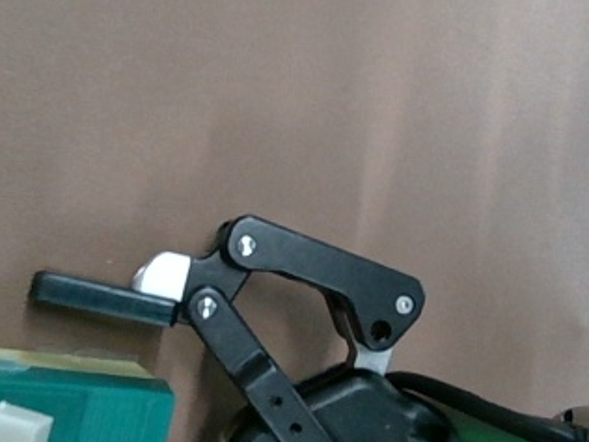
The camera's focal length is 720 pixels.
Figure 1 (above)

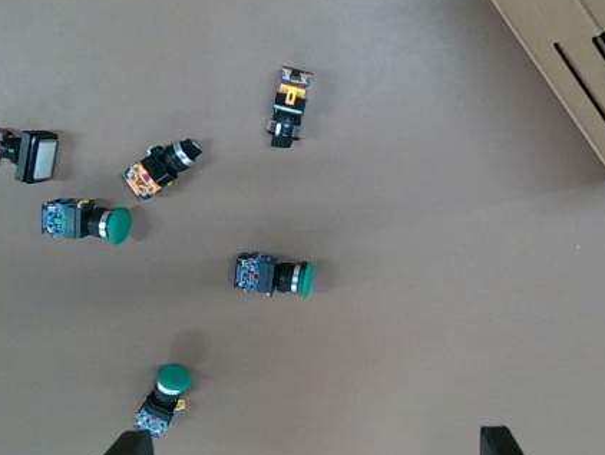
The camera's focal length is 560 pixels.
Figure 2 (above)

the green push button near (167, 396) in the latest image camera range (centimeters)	61.9
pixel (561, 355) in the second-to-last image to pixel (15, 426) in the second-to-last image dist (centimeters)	25.2
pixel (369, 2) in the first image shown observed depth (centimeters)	25.2
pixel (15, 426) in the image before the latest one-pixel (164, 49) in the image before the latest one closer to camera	pixel (15, 426) in the image before the latest one
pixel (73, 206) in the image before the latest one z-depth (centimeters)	20.3
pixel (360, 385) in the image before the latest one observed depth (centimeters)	19.7
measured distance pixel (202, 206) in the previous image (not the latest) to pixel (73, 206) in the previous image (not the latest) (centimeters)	4.0
